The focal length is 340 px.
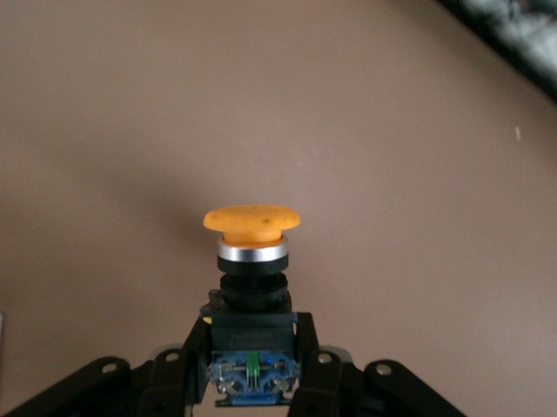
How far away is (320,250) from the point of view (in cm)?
41.4

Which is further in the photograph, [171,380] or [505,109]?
[505,109]

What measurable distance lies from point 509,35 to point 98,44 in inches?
18.49

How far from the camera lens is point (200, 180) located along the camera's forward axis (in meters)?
0.395

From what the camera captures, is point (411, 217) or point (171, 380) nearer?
point (171, 380)

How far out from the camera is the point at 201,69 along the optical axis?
0.383 metres

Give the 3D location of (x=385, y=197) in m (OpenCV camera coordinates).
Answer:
(0.130, -0.015, 0.415)

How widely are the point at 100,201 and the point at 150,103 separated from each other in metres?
0.127

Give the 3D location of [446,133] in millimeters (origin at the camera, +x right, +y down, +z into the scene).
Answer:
(205, -95, 413)

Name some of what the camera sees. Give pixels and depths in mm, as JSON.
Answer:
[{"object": "orange cap", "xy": [253, 221], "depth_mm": 132}]

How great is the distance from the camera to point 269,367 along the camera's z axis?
0.441 feet

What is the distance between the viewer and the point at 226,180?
397 mm

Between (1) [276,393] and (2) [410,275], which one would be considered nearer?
(1) [276,393]

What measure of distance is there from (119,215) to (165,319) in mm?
136

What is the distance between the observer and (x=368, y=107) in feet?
1.321

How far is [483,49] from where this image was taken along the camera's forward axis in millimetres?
407

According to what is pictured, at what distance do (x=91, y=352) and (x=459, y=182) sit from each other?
19.58 inches

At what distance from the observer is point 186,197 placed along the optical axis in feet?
1.296
